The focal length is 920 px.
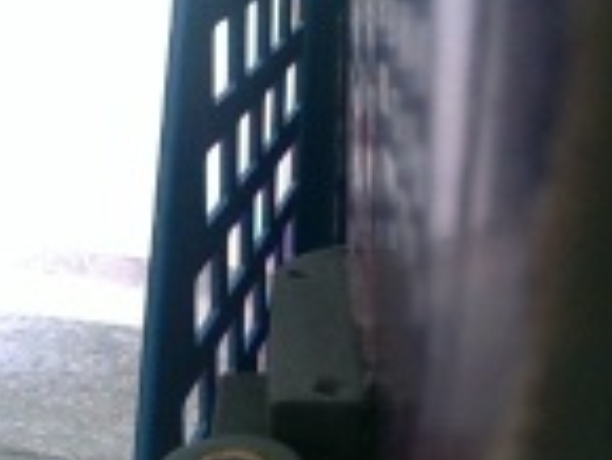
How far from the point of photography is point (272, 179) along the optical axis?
0.18 metres

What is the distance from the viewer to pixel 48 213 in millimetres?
1758

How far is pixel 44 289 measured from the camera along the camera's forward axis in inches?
69.59

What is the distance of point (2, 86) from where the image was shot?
166.9 cm

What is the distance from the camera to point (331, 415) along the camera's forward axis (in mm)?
82

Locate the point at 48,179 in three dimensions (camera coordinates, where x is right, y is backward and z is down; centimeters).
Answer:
(-48.2, -173.2, -9.4)

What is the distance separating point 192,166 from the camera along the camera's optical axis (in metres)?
0.13

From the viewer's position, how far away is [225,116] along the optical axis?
0.14 meters

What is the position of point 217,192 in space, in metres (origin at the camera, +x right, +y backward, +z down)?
(-0.013, -0.141, -0.006)

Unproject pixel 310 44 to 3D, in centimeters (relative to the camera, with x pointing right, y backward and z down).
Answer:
(0.1, -19.2, -3.8)

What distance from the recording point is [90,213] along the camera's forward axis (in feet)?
5.73

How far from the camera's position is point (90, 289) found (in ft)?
5.83

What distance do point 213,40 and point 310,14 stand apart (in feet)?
0.22
